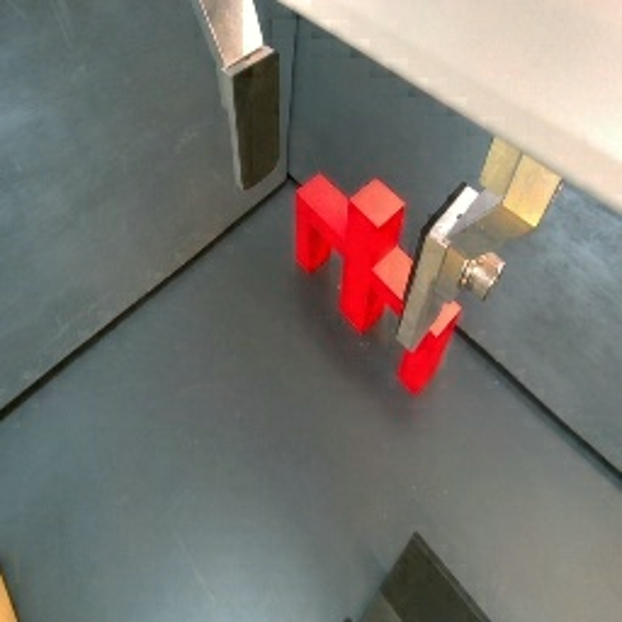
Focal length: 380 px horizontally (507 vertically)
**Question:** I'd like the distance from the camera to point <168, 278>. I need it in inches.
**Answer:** roughly 14.9 inches

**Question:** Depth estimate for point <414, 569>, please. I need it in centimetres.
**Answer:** roughly 23.5 centimetres

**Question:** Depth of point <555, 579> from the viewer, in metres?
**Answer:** roughly 0.259 metres

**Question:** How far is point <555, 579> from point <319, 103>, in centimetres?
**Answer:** roughly 38.4 centimetres

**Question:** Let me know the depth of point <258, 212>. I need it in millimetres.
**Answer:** roughly 424 millimetres

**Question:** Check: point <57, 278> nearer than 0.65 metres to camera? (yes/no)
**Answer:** yes

